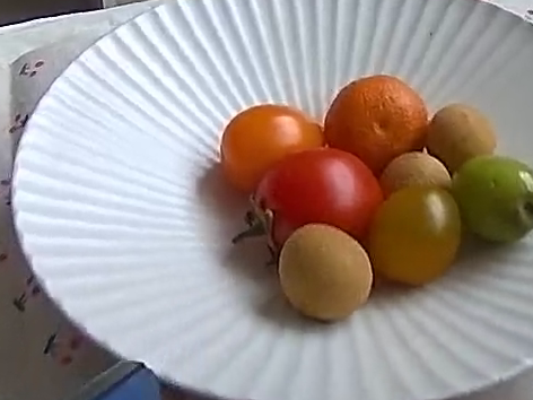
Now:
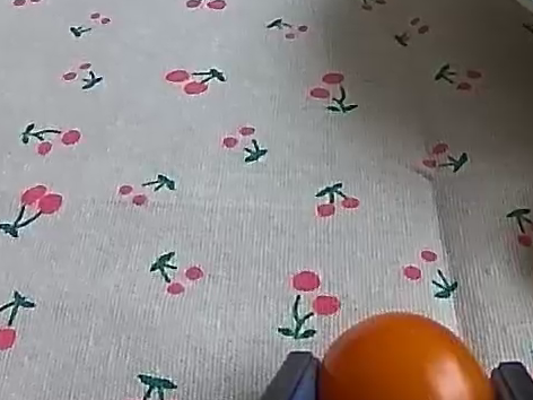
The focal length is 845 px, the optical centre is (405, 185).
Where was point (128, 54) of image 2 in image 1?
out of view
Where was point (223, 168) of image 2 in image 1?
out of view
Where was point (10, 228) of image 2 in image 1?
out of view
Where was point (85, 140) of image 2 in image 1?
out of view
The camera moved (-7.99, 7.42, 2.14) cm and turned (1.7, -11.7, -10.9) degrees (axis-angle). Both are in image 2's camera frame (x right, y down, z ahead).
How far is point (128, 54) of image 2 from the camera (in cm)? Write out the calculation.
Match in image 1: out of view, so can't triangulate
Depth by eye ≈ 24.6 cm
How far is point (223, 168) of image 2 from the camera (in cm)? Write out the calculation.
Match in image 1: out of view, so can't triangulate
Depth by eye ≈ 21.2 cm
